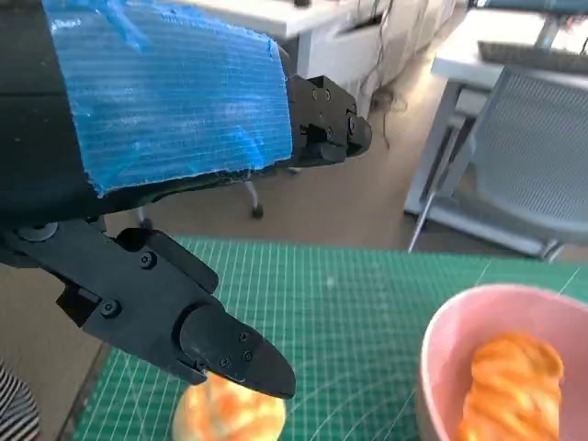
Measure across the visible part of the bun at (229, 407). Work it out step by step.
Physical size ≈ 7.7 cm
Opposite edges: (177, 407), (285, 407)
Apparent size = 285 - 177 = 108 px
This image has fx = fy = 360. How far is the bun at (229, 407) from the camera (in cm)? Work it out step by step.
Distance from the camera = focal length · physical size / apparent size = 360 · 7.7 / 108 = 25.7 cm
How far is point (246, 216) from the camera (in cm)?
139.9
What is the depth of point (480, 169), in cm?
89.1
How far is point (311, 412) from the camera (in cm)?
29.8
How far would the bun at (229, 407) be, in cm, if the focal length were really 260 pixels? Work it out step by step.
Distance from the camera = focal length · physical size / apparent size = 260 · 7.7 / 108 = 18.5 cm
